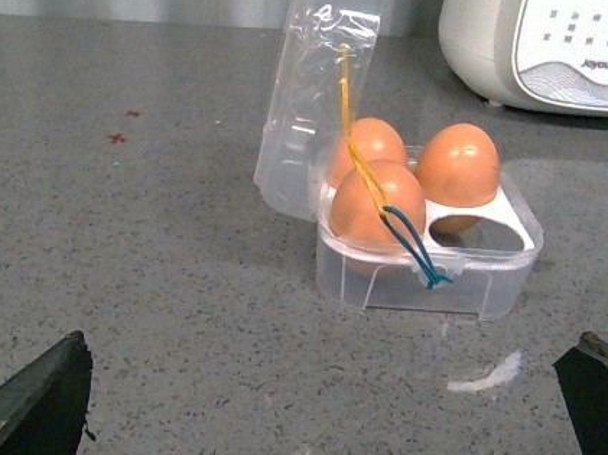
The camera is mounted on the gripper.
[request] How far do the fingertips need to slide left or right to match up with the egg at (376, 137)? [cm] A rough figure will do.
[reply] right 4 centimetres
[request] Looking through the wrist camera, do I go up or down to face the box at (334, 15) head-on?
[reply] up
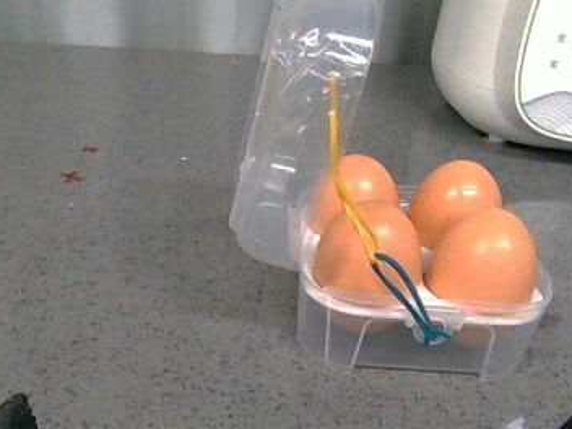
[request] How far do the fingertips need to slide left or right to match up with the egg at (460, 187)? [cm] A rough figure will do.
[reply] right 9 centimetres
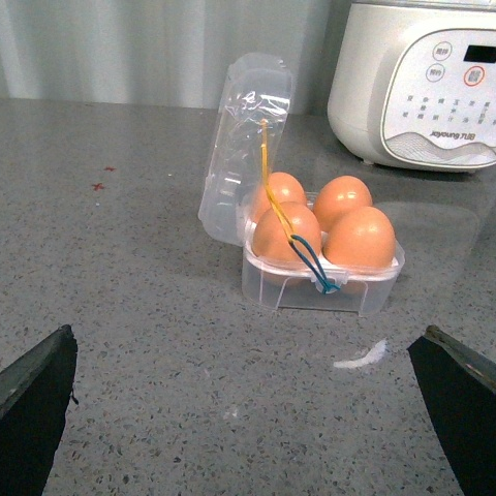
[request] How far do the fingertips need to slide left or right to match up with the egg at (346, 193)? [cm] A rough figure will do.
[reply] right 9 centimetres
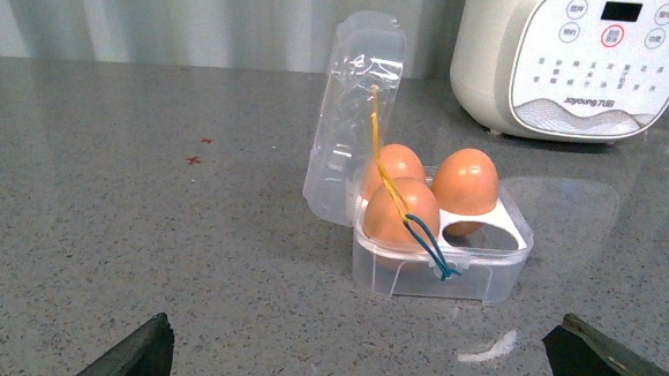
[request] How far do the fingertips need to slide left or right to match up with the egg at (400, 160)? [cm] A rough figure will do.
[reply] right 4 centimetres
